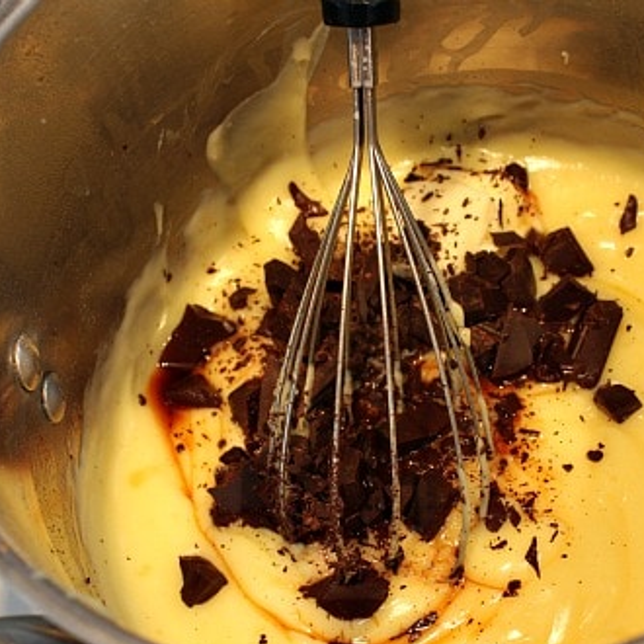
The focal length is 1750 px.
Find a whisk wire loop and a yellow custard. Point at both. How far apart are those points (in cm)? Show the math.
Whisk wire loop: at (389, 305), depth ≈ 48.9 cm
Yellow custard: at (584, 469), depth ≈ 48.7 cm
Difference in the image plane ≈ 7.1 cm
Depth difference = 48.9 - 48.7 = 0.2 cm
Straight-line distance = √(difference in the image plane² + depth difference²) = √(7.1² + 0.2²) = 7.1 cm
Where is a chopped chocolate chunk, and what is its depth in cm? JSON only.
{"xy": [350, 592], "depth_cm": 45.4}
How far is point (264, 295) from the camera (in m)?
0.534
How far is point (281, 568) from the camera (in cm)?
47.6
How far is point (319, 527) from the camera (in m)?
0.474
